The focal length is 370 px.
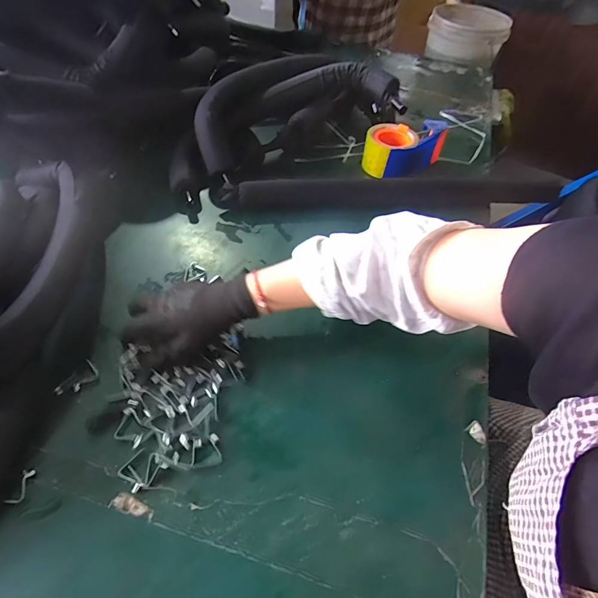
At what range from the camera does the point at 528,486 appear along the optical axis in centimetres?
27.3

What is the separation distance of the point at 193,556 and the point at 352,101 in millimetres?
868

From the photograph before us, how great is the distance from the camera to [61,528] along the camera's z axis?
337 millimetres

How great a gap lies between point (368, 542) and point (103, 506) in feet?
0.81

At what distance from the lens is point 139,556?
326 mm

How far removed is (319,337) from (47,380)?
308 millimetres

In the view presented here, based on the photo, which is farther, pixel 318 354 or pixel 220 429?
pixel 318 354

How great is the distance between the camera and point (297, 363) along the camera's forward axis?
44.6cm

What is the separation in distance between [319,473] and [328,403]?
0.240ft

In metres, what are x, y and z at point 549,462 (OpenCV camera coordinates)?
(0.170, 0.111, 0.254)

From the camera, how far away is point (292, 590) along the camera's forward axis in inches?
12.47

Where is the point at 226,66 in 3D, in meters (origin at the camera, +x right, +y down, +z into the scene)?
(-0.177, -0.566, 0.908)

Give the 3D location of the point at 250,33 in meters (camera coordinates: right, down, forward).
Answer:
(-0.150, -0.820, 1.152)

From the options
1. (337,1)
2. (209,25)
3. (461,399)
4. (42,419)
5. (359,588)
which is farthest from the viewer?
(337,1)

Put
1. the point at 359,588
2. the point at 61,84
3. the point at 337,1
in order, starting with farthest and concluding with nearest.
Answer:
the point at 337,1, the point at 61,84, the point at 359,588

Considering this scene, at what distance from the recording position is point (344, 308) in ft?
1.33

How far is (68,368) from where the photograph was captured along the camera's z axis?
422mm

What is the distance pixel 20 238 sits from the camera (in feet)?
1.53

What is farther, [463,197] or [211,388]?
[463,197]

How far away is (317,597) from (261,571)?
5.2 centimetres

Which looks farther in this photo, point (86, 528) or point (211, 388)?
point (211, 388)

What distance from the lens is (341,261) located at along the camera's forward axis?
1.273ft

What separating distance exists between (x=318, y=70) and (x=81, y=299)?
559mm
